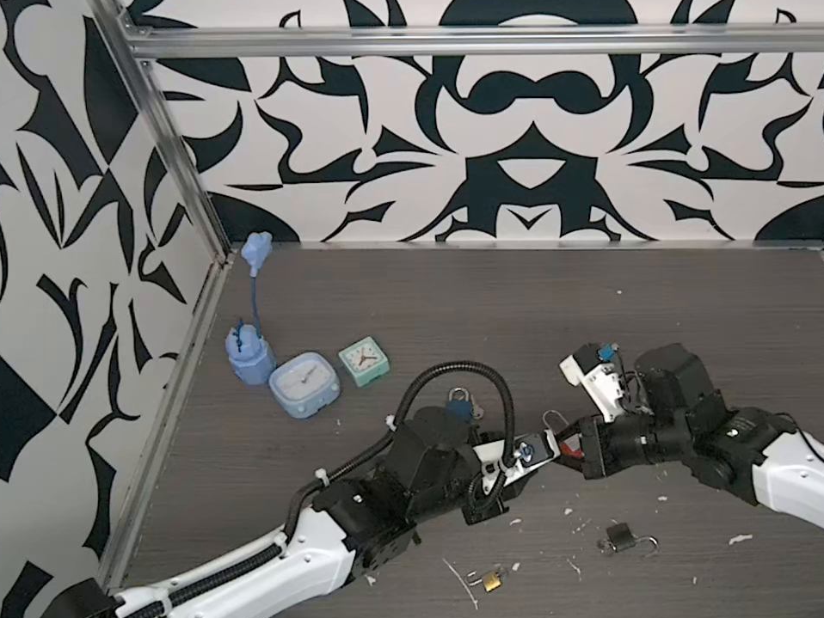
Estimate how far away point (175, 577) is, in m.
0.48
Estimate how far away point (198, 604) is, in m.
0.46
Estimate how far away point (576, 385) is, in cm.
75.3
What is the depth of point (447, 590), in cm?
85.1
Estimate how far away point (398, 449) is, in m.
0.61
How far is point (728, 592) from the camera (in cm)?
84.5
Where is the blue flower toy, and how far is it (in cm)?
(251, 360), 99.9 cm
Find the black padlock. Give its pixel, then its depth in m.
(620, 536), 0.885 m
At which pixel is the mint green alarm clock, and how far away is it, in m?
(365, 357), 1.049 m
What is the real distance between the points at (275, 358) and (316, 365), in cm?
8.2
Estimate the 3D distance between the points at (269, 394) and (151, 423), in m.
0.22
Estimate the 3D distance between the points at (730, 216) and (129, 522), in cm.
113.6
